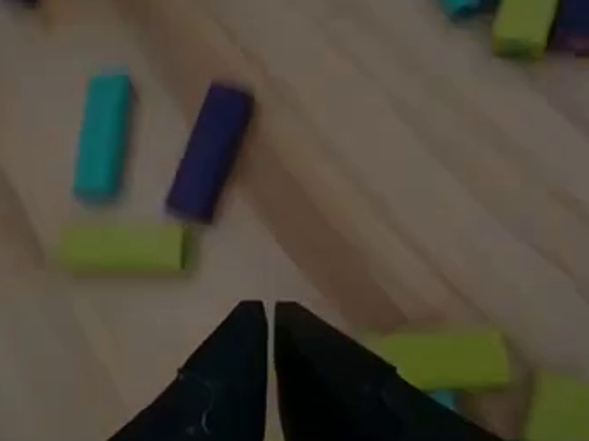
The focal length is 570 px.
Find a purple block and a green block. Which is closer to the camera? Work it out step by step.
Purple block: pixel (230, 101), depth ≈ 29.6 cm
Green block: pixel (528, 9), depth ≈ 26.2 cm
Comparison: 26.2 < 29.6
Closer to the camera: green block
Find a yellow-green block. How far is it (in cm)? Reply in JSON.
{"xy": [570, 405], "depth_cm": 21.6}
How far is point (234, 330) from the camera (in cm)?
8.8
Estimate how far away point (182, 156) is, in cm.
29.8
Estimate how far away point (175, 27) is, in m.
0.34
